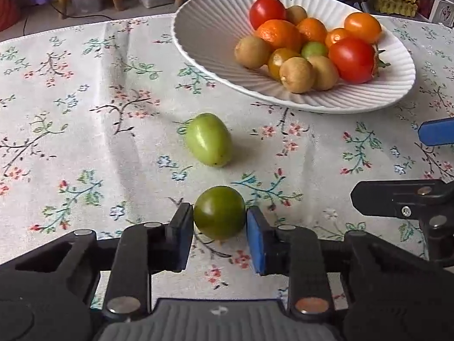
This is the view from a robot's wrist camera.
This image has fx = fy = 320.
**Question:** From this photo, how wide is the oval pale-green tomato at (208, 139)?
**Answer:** Just about 3 cm.

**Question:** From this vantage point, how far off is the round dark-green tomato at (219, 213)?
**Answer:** The camera is 15 cm from the round dark-green tomato at (219, 213).

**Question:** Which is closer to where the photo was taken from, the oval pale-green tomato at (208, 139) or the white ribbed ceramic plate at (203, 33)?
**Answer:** The oval pale-green tomato, it seems.

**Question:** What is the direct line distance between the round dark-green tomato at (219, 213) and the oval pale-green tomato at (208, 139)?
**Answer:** That's roughly 5 cm.

